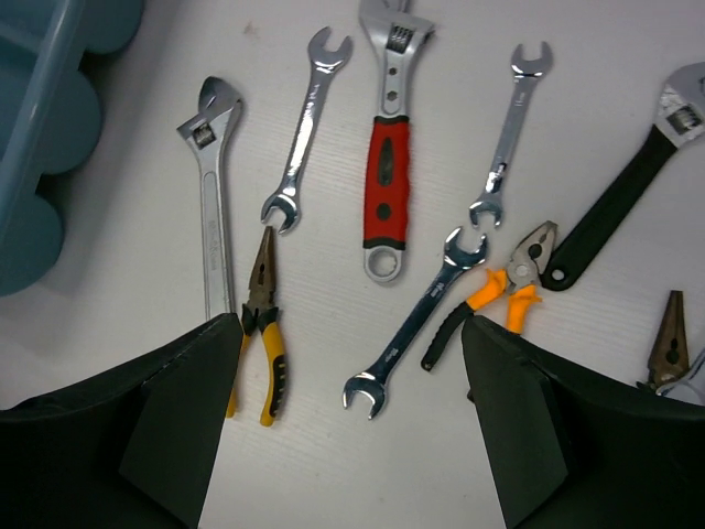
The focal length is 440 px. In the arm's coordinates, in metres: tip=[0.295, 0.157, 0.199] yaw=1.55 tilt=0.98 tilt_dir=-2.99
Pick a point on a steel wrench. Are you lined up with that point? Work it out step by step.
Steel wrench: pixel (416, 328)
Going straight down, the gripper lands at: (416, 315)
Gap right in the picture ≈ 0.001 m
Gap up in the picture ≈ -0.011 m
Picture right, in the arm's axes = (cos(yaw), sin(yaw)) = (cos(1.55), sin(1.55)) = (0.021, 1.000)
Picture up, in the arm's axes = (-sin(yaw), cos(yaw)) = (-1.000, 0.021)
Move = gap right × picture right + gap up × picture up = 0.001 × (0.021, 1.000) + (-0.011) × (-1.000, 0.021) = (0.011, 0.001) m
Goal = tip + move = (0.295, 0.157) + (0.011, 0.001) = (0.306, 0.158) m
Distance to move = √(0.011² + 0.001²) = 0.011 m
Lined up (within 0.02 m)? 0.011 < 0.02, so yes
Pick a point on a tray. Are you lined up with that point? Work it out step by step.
Tray: pixel (44, 132)
Going straight down, the gripper lands at: (416, 315)
Gap right in the picture ≈ -0.290 m
Gap up in the picture ≈ 0.149 m
Picture right, in the arm's axes = (cos(yaw), sin(yaw)) = (cos(1.55), sin(1.55)) = (0.021, 1.000)
Picture up, in the arm's axes = (-sin(yaw), cos(yaw)) = (-1.000, 0.021)
Move = gap right × picture right + gap up × picture up = -0.290 × (0.021, 1.000) + 0.149 × (-1.000, 0.021) = (-0.155, -0.287) m
Goal = tip + move = (0.295, 0.157) + (-0.155, -0.287) = (0.140, -0.130) m
Distance to move = √((-0.155)² + (-0.287)²) = 0.326 m
Lined up (within 0.02 m)? 0.326 ≥ 0.02, so no
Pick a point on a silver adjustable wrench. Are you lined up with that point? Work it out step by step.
Silver adjustable wrench: pixel (212, 209)
Going straight down, the gripper lands at: (416, 315)
Gap right in the picture ≈ -0.177 m
Gap up in the picture ≈ 0.092 m
Picture right, in the arm's axes = (cos(yaw), sin(yaw)) = (cos(1.55), sin(1.55)) = (0.021, 1.000)
Picture up, in the arm's axes = (-sin(yaw), cos(yaw)) = (-1.000, 0.021)
Move = gap right × picture right + gap up × picture up = -0.177 × (0.021, 1.000) + 0.092 × (-1.000, 0.021) = (-0.096, -0.175) m
Goal = tip + move = (0.295, 0.157) + (-0.096, -0.175) = (0.199, -0.018) m
Distance to move = √((-0.096)² + (-0.175)²) = 0.200 m
Lined up (within 0.02 m)? 0.200 ≥ 0.02, so no
